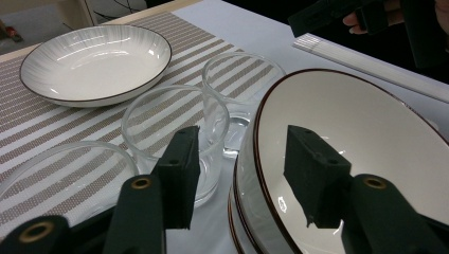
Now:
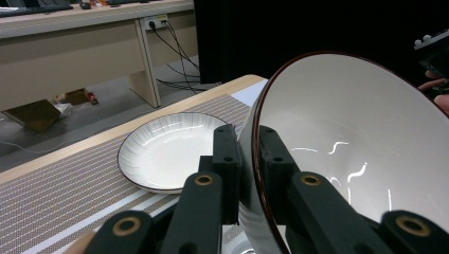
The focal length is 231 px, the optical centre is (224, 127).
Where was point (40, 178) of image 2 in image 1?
out of view
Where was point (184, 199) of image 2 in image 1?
on the gripper
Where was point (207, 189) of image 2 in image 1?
on the gripper
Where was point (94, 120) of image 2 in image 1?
hidden
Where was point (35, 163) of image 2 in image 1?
out of view
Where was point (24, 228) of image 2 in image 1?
out of view
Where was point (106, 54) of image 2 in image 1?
out of view
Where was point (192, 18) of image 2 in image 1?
out of view
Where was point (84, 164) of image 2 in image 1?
out of view
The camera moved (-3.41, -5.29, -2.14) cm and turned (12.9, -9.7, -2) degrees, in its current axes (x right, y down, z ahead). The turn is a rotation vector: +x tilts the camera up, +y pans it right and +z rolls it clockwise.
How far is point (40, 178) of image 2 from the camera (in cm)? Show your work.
Same point in image 1: out of view, so can't triangulate
Depth: about 35.2 cm
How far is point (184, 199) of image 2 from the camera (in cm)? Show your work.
Same point in image 1: it moves with the camera, so can't triangulate
Depth: about 6.3 cm
